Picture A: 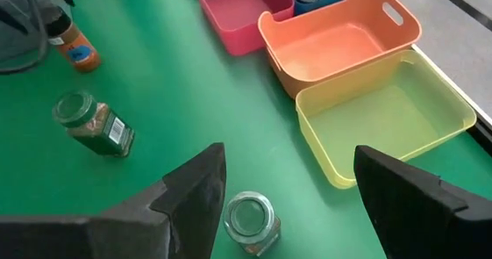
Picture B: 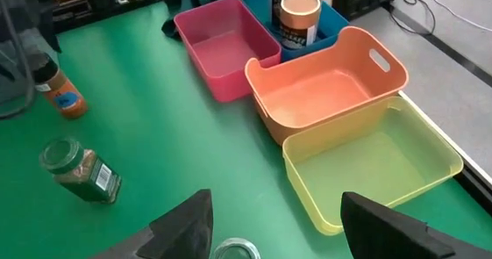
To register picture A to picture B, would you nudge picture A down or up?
down
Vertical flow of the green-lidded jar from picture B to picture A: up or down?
up
